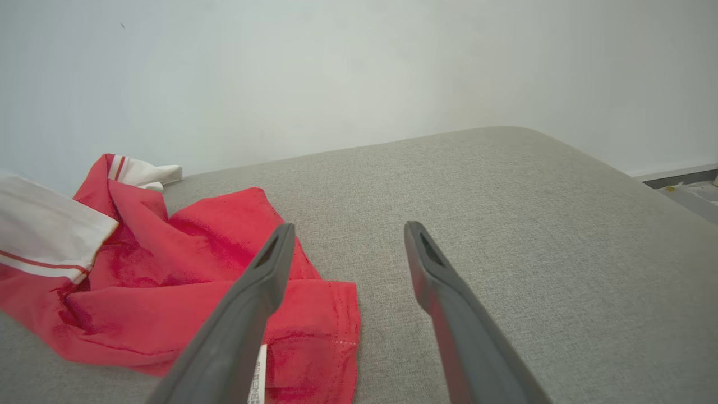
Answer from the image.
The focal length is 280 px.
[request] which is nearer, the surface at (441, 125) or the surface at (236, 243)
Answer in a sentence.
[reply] I'd say the surface at (236, 243).
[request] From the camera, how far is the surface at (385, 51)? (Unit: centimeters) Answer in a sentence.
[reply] It's 53.3 cm away.
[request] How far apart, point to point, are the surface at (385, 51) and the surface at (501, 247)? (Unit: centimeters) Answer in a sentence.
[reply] It comes to 48.1 cm.
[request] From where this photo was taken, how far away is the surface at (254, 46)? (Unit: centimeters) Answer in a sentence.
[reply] It's about 51.2 cm away.
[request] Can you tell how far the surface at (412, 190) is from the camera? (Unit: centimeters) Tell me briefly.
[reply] Around 29.6 cm.
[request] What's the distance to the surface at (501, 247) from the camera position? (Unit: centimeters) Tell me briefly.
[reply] Somewhere near 21.8 cm.
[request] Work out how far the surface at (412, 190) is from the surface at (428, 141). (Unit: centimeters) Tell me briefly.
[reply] Just about 16.0 cm.
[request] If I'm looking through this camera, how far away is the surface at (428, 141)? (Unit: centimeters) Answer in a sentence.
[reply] It's about 42.0 cm away.
